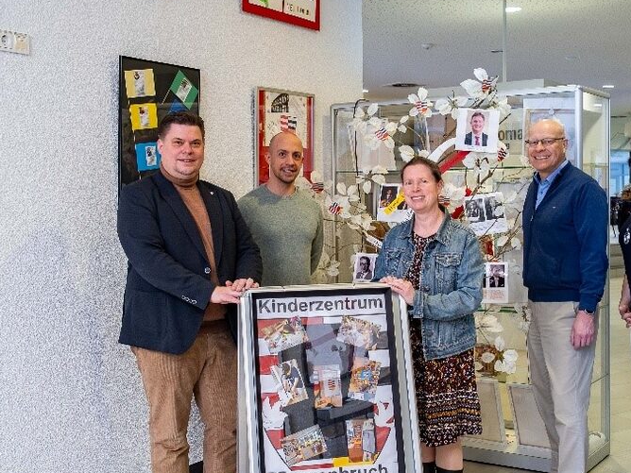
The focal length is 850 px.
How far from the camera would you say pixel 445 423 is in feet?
9.83

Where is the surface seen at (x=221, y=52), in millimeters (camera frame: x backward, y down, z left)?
(-3854, -834, 427)

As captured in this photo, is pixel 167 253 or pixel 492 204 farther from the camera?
pixel 492 204

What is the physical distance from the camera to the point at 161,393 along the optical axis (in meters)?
3.04

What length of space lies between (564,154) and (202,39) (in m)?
1.62

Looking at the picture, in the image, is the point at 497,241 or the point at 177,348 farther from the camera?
the point at 497,241

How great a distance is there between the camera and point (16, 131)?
298 cm

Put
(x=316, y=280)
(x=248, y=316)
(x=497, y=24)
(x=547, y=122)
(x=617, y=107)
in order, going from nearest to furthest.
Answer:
1. (x=248, y=316)
2. (x=547, y=122)
3. (x=316, y=280)
4. (x=497, y=24)
5. (x=617, y=107)

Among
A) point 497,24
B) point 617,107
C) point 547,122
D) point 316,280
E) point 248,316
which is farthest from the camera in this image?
point 617,107

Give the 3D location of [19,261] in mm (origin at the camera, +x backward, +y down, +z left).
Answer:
(-2991, 88, 1057)

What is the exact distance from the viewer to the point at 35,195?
120 inches

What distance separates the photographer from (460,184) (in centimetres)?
408

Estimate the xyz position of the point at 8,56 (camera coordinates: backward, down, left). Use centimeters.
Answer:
(-295, -63, 108)

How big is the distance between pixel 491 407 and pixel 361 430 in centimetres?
153

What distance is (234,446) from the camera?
3.31m

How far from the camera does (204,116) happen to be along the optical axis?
12.4ft

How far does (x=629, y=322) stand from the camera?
3.43 m

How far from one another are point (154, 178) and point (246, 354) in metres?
0.75

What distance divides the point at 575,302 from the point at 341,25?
204 cm

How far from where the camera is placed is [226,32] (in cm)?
387

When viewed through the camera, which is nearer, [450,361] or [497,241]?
[450,361]

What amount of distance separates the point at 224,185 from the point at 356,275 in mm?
764

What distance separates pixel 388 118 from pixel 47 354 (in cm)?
211
